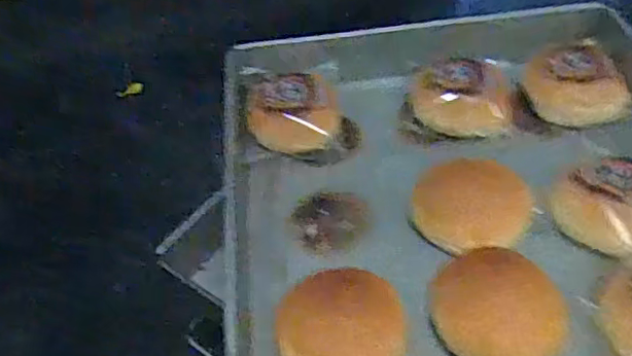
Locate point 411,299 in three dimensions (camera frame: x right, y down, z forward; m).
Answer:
(0.076, 0.097, 0.497)

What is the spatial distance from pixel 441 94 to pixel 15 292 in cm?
88.0

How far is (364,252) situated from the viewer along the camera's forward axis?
1.783ft

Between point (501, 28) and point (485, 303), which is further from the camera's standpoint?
point (501, 28)

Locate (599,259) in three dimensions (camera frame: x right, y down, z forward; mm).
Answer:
(223, 64, 491)

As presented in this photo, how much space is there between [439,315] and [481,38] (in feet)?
1.152

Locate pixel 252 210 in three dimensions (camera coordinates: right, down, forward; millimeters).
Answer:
(-59, 30, 580)

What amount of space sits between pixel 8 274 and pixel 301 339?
882mm

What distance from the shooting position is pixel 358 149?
0.625 metres

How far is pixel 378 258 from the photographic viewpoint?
0.536 meters

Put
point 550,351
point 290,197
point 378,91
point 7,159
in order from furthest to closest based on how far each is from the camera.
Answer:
point 7,159 → point 378,91 → point 290,197 → point 550,351

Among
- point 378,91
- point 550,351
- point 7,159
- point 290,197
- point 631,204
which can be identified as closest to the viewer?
point 550,351

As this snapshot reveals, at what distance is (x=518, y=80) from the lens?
673 mm

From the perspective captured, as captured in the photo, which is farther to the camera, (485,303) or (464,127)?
(464,127)

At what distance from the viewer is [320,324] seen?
0.458m

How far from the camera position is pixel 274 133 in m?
0.628

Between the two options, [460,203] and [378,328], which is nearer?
[378,328]

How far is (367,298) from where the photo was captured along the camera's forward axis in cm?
47.5

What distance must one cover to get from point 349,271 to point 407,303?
59 millimetres

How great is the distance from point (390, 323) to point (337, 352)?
0.157 ft

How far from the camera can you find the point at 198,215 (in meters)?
0.603

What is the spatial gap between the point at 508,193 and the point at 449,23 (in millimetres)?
259

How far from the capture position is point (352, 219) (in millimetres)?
571
